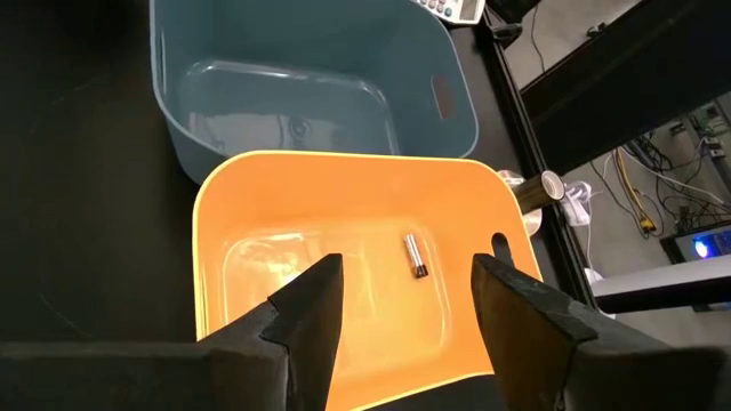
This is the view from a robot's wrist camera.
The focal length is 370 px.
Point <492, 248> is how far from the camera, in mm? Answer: 362
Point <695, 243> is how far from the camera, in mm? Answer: 1859
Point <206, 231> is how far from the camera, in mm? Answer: 250
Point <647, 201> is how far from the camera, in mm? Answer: 2099
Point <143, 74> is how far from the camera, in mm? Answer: 371
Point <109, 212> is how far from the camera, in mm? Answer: 308
